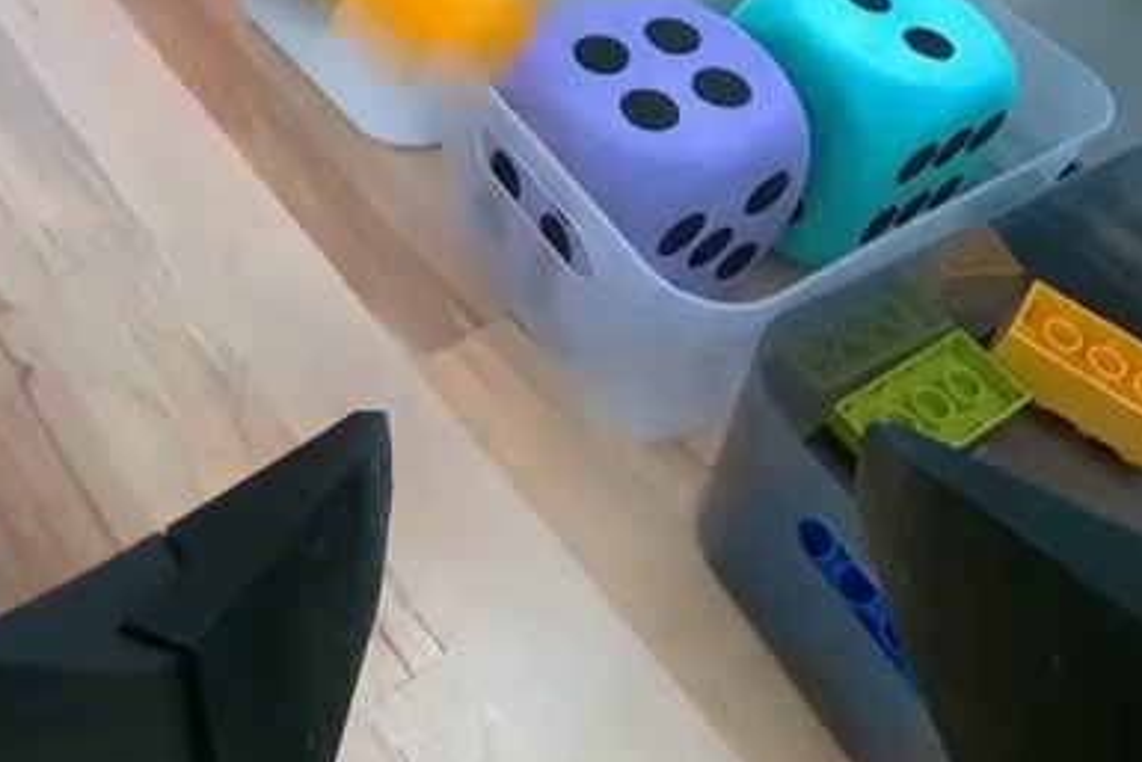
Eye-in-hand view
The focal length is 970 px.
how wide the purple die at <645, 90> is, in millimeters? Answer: 94 millimeters
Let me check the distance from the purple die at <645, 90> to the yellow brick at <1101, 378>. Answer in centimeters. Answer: 17.7 centimeters
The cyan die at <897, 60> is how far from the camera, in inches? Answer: 11.8 inches
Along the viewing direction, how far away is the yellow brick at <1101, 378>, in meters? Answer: 0.309 meters
